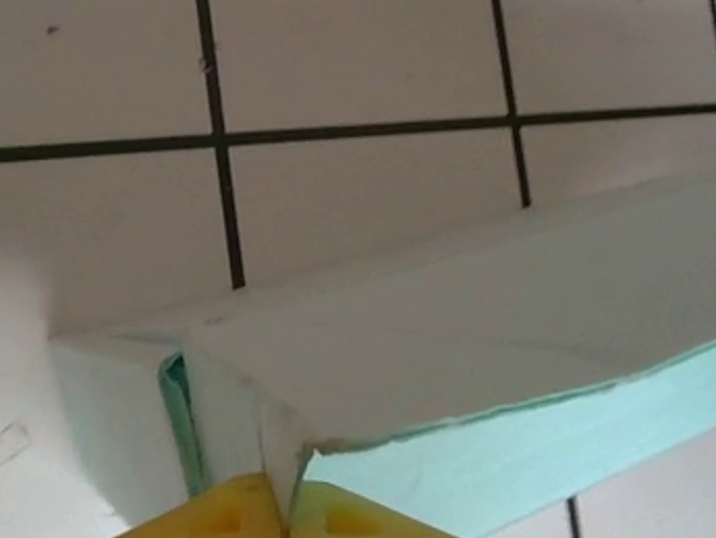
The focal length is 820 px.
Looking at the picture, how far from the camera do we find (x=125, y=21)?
8.22 inches

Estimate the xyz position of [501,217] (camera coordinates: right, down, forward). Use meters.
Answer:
(0.044, -0.016, 0.262)

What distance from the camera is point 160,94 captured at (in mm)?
212

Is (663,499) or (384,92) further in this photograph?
(663,499)

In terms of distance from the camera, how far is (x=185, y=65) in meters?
0.216

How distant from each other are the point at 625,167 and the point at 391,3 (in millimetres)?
101

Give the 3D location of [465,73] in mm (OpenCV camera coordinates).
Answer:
(33, -61, 259)

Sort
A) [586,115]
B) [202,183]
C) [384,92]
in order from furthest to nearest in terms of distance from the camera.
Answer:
[586,115] → [384,92] → [202,183]

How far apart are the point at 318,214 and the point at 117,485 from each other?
0.301ft

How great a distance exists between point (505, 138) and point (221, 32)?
9.8cm

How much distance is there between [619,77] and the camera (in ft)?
0.950

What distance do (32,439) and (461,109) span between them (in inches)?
6.19

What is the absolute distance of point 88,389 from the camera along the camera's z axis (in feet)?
0.580

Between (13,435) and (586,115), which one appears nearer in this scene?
(13,435)

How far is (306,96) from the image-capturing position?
233 mm

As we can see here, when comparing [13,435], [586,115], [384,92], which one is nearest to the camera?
[13,435]

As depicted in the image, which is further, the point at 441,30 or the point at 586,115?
the point at 586,115

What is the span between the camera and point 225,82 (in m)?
0.221

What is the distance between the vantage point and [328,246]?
0.767 ft

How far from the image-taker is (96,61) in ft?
0.671

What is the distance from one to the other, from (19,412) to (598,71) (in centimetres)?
21.3

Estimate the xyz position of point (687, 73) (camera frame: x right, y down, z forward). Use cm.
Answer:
(11.8, -7.1, 30.5)

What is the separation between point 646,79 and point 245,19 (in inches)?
5.89
